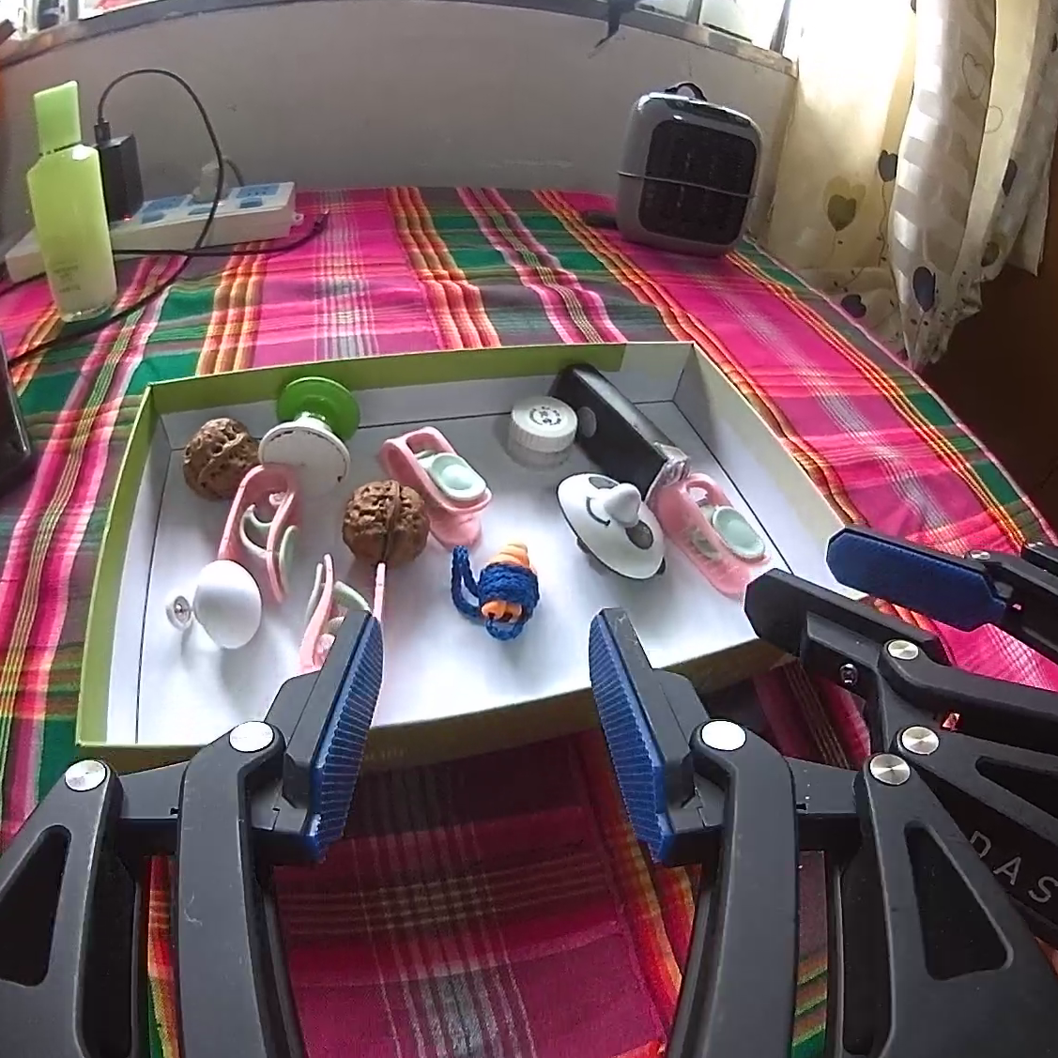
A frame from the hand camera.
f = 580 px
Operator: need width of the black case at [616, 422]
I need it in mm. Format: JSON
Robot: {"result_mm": 28}
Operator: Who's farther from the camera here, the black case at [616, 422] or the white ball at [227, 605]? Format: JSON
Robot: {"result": "black case"}
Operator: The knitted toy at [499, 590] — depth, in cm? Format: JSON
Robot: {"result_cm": 16.9}
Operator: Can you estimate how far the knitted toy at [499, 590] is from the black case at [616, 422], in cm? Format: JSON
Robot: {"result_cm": 8.7}
